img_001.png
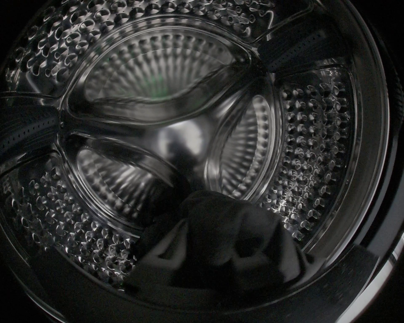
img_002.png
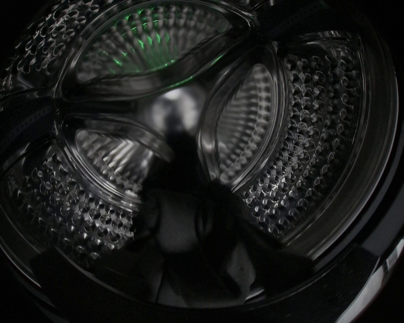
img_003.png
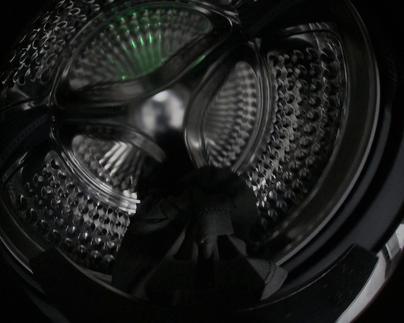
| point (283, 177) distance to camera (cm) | 21 |
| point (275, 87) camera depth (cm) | 20 |
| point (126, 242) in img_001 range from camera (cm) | 18 |
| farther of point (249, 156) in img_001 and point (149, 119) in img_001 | point (249, 156) in img_001 |
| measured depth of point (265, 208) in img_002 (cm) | 22 |
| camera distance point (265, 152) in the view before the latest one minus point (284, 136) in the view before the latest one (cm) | 4 |
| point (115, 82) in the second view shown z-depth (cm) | 11 |
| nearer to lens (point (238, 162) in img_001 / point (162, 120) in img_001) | point (162, 120) in img_001 |
